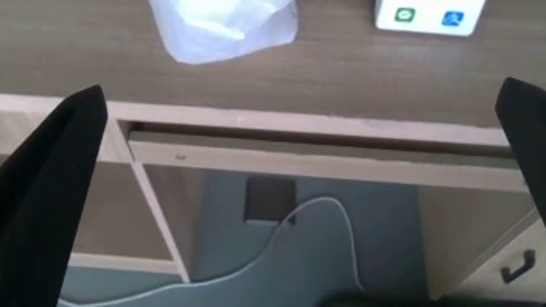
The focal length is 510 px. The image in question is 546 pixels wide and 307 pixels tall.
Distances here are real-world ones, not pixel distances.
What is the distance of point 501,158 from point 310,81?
24.4cm

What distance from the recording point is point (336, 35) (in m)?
0.509

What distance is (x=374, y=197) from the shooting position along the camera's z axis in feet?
3.960

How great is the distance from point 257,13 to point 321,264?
2.711 ft

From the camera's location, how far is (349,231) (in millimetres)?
1167

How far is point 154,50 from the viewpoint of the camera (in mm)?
489

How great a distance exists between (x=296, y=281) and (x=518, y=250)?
0.471 metres

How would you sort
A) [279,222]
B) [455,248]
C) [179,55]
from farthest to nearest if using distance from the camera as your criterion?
[279,222], [455,248], [179,55]

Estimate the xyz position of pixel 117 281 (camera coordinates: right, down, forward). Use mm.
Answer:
(-334, 274, 1101)

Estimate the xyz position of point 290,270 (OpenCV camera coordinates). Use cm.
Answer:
(3.5, 25.1, 112.1)

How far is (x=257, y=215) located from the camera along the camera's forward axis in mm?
1164

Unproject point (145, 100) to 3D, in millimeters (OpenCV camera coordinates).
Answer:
(-116, -47, 457)

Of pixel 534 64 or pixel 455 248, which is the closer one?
pixel 534 64

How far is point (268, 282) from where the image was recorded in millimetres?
1107

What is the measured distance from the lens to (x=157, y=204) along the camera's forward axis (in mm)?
750

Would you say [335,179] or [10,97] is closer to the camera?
[10,97]

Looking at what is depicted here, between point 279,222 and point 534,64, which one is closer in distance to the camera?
point 534,64

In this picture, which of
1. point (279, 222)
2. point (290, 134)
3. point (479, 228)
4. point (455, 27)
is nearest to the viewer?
point (455, 27)

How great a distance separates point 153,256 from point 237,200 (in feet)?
0.830

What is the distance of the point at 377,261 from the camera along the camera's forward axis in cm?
113.7

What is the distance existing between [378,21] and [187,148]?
24.4 centimetres

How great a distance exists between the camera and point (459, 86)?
0.483 m

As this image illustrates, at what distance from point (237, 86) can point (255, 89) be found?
1.8 centimetres
